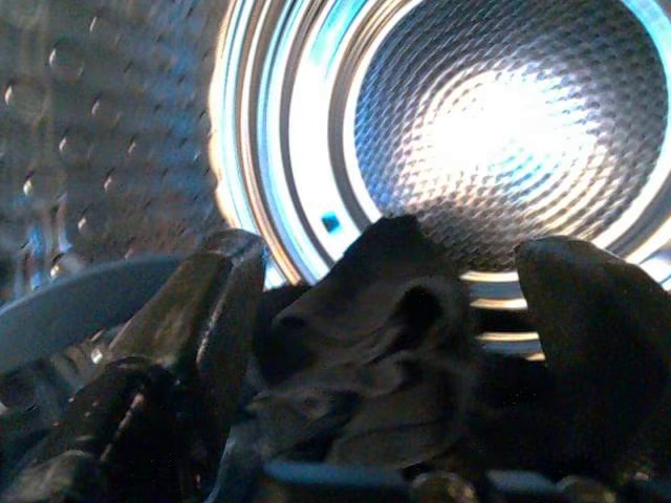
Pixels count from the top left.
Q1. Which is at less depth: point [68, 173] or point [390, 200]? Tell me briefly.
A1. Point [68, 173], by the look of it.

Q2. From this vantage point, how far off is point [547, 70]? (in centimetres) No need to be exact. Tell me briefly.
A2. Around 42 cm.

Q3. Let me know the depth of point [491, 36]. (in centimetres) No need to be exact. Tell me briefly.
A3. Somewhere near 43 cm.

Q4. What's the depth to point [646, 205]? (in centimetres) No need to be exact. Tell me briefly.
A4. About 41 cm from the camera.

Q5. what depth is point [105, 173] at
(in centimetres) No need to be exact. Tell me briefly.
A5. Depth: 37 cm.

